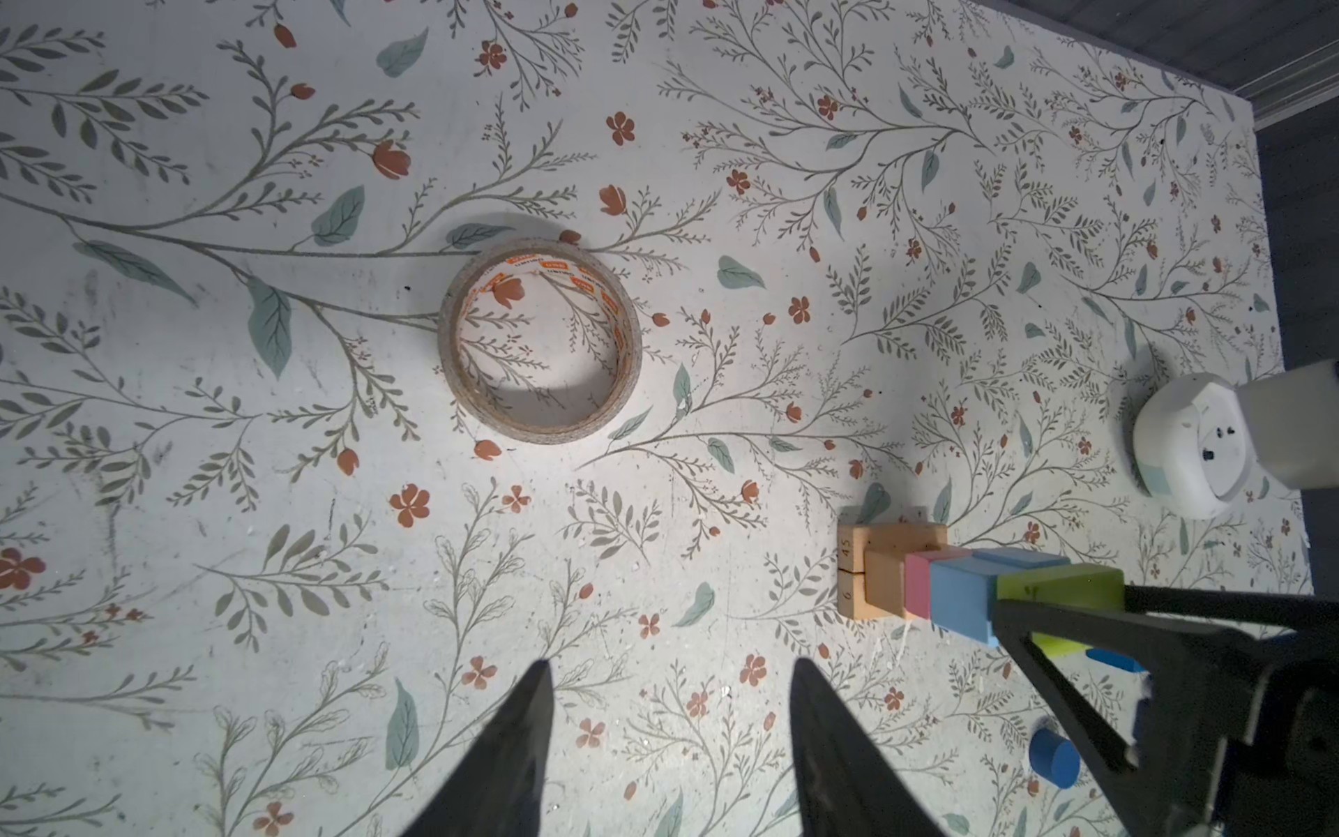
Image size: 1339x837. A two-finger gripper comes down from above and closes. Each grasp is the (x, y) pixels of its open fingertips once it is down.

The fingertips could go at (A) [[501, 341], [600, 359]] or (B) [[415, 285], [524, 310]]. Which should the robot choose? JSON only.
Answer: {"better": "B", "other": "misses"}

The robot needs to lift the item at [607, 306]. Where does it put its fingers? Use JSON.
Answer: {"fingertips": [[425, 296], [493, 326]]}

